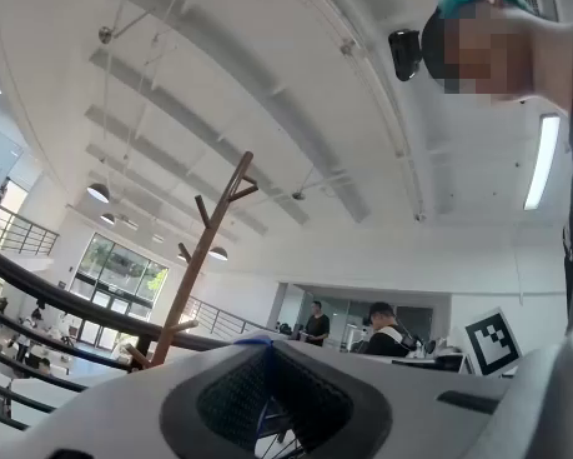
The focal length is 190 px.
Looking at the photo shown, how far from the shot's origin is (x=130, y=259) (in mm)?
5218

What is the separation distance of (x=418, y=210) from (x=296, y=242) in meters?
2.842

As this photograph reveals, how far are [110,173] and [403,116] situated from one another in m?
6.340

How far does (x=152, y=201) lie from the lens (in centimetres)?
497.5

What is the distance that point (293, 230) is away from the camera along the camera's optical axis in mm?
5114

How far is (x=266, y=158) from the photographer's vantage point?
11.262 ft

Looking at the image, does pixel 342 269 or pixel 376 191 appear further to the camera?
pixel 342 269

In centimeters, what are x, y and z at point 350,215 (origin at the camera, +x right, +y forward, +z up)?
(135.7, 397.5, 30.4)

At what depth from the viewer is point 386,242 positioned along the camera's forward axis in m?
3.446

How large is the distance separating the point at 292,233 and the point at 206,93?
12.114ft

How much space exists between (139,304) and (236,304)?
12.238 feet

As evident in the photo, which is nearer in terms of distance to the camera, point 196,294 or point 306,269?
point 306,269

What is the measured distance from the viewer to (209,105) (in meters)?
2.664

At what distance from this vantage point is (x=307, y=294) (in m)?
5.235

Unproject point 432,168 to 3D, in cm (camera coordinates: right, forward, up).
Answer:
(207.0, 232.5, 89.9)

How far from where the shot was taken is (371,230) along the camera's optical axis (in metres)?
3.765

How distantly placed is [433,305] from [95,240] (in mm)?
10011

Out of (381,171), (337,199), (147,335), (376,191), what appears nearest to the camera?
(147,335)

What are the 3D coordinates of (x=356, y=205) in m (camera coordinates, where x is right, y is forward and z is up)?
(1.416, 3.761, 0.492)

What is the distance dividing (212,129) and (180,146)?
3.174 feet

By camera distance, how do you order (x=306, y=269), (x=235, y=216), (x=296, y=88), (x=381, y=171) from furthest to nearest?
(x=235, y=216), (x=306, y=269), (x=381, y=171), (x=296, y=88)

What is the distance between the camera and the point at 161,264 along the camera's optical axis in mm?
5967

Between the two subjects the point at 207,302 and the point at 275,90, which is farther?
the point at 207,302
